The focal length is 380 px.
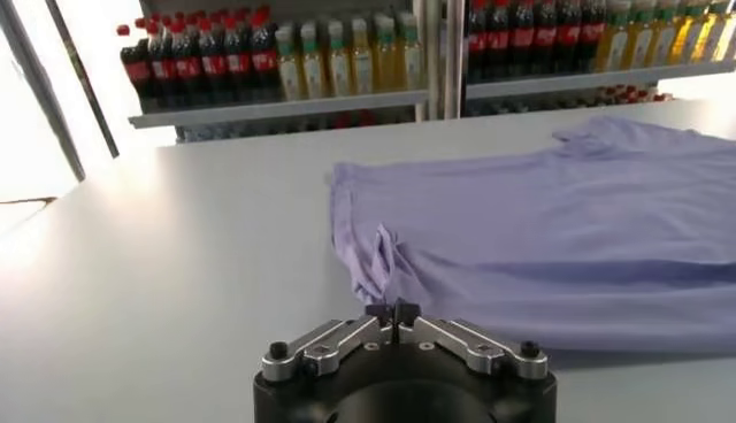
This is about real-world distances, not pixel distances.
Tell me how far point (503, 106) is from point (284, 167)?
3.585 ft

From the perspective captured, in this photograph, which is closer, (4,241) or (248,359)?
(248,359)

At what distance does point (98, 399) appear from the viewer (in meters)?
0.240

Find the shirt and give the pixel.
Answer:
[374, 263]

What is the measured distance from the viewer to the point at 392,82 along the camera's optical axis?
114.1 cm

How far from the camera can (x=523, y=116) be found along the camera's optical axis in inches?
25.50

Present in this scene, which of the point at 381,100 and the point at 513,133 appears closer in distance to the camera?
the point at 513,133

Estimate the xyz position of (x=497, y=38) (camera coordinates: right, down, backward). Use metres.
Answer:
(0.378, -0.522, -1.099)

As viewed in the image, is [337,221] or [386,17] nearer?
[337,221]

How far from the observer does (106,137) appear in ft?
3.429

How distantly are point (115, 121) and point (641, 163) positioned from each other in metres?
1.970

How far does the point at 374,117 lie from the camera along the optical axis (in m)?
1.343

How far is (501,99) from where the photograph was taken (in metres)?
1.401

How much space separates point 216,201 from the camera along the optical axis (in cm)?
46.1

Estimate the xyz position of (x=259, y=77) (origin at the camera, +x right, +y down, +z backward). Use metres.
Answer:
(-0.317, -0.409, -1.105)

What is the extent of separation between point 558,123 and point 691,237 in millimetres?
331

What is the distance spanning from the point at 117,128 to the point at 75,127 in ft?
0.763

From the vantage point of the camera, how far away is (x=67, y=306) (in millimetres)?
317
